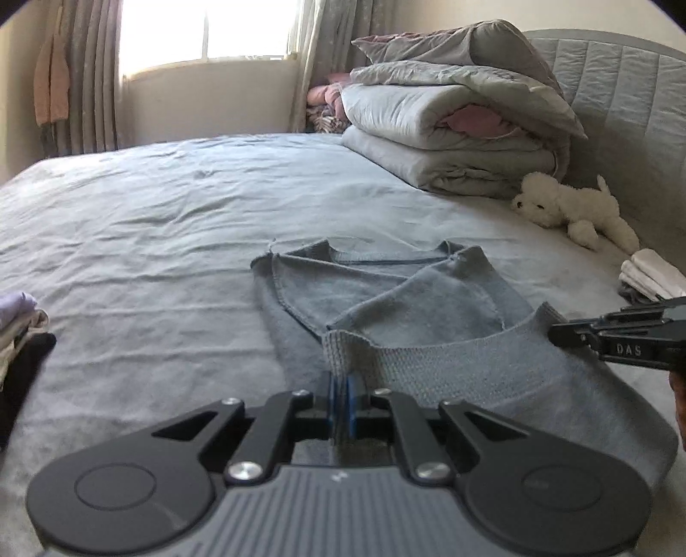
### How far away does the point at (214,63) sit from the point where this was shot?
168.6 cm

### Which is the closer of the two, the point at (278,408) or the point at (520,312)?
The point at (278,408)

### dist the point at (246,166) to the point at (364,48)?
68.8 cm

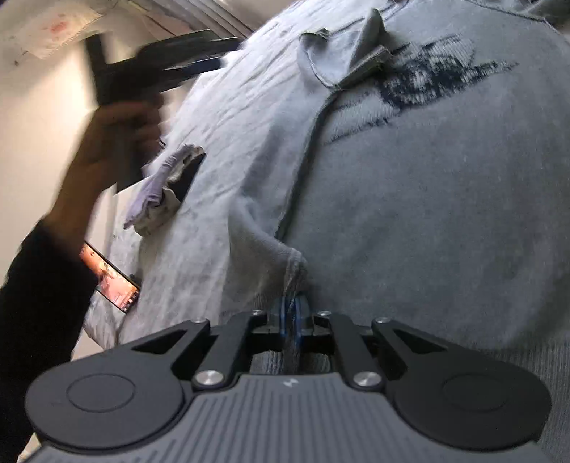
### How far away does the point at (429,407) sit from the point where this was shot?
4.2 cm

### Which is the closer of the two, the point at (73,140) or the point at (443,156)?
The point at (443,156)

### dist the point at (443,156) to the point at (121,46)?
287.8 cm

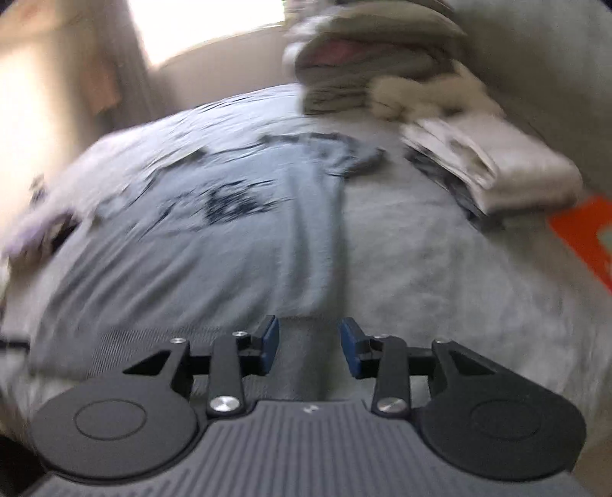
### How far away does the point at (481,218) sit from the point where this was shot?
26.6 cm

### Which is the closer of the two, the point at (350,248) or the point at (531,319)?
The point at (531,319)

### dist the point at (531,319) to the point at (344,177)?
32.3 cm

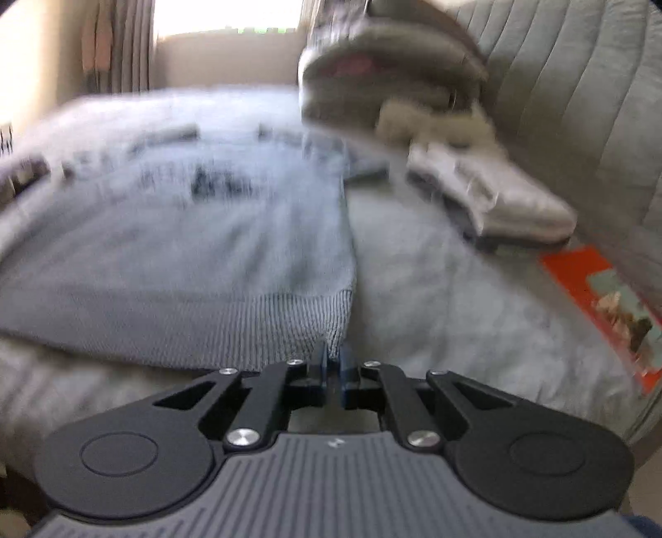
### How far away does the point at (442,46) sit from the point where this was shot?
61.7 cm

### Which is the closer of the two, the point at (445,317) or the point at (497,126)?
The point at (445,317)

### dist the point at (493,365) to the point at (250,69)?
273.3 cm

